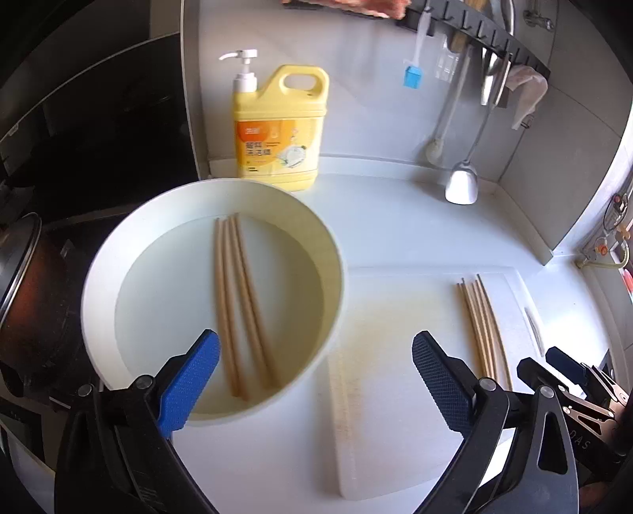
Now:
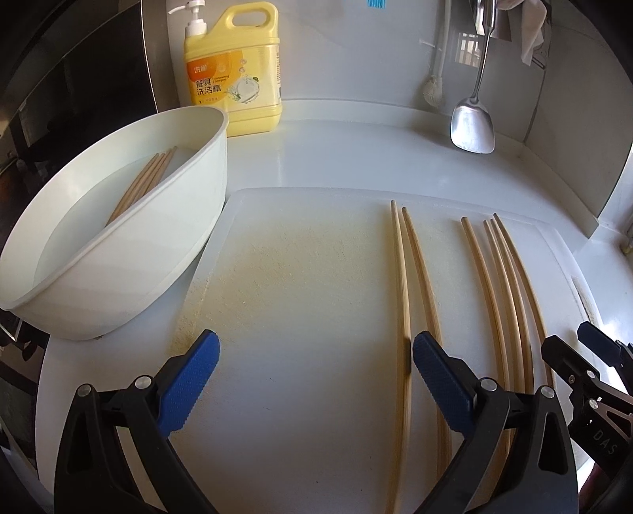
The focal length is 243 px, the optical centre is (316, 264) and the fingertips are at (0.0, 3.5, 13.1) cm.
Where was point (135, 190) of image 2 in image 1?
[231, 268]
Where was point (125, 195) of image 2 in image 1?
[219, 268]
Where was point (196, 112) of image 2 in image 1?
[267, 190]
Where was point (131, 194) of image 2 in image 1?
[227, 270]
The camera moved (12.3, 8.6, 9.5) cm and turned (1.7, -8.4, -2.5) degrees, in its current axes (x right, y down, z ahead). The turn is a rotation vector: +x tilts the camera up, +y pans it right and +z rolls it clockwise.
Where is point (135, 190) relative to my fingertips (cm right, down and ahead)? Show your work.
In image 1: (231, 268)
Lens distortion: too large to triangulate
Depth ≈ 18.9 cm
Right of the camera ≈ -18.5 cm
Down from the camera ≈ -7.6 cm
Offset = (right, down, depth) − fingertips = (-18.5, -7.6, 18.9) − (0.0, 3.5, 13.1) = (-18.5, -11.1, 5.8) cm
If I closed now, would that point be between the fingertips? no
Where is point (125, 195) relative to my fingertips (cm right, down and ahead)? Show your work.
In image 1: (219, 268)
Lens distortion: too large to triangulate
Depth ≈ 18.5 cm
Right of the camera ≈ -19.7 cm
Down from the camera ≈ -7.1 cm
Offset = (right, down, depth) − fingertips = (-19.7, -7.1, 18.5) − (0.0, 3.5, 13.1) = (-19.7, -10.6, 5.4) cm
If I closed now, would that point be between the fingertips? no
